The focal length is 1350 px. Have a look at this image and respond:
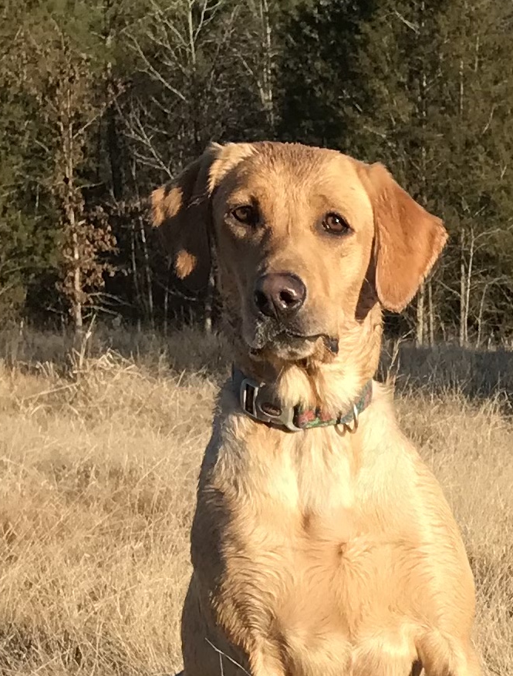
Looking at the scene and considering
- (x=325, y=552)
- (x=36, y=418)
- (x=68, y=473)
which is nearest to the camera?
(x=325, y=552)

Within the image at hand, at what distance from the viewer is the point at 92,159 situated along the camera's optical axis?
70.4ft

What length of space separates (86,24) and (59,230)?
615 cm

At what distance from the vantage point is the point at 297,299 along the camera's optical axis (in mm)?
2625

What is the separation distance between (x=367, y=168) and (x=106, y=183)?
22362 mm

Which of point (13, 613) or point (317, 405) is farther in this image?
point (13, 613)

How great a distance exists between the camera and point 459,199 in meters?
19.4

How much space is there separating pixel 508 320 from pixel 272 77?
662cm

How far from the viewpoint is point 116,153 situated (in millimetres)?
25666

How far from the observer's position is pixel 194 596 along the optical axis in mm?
2778

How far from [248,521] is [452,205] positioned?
17.1 meters

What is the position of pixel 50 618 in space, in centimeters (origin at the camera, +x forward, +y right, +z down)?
(475, -70, 96)

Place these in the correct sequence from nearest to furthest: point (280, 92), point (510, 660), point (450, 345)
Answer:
point (510, 660) → point (450, 345) → point (280, 92)

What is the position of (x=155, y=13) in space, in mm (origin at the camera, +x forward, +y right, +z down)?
(24489, -1783, -5803)

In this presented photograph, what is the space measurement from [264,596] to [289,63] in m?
20.4

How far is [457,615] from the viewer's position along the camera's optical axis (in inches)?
104

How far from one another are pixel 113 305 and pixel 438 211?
28.1 ft

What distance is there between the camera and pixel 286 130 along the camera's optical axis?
21.6 m

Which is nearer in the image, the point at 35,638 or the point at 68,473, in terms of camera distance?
the point at 35,638

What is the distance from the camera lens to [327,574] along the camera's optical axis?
257 cm

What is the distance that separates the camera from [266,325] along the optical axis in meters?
2.68

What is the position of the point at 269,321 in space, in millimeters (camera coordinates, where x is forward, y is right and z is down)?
(2674, 27, -32)
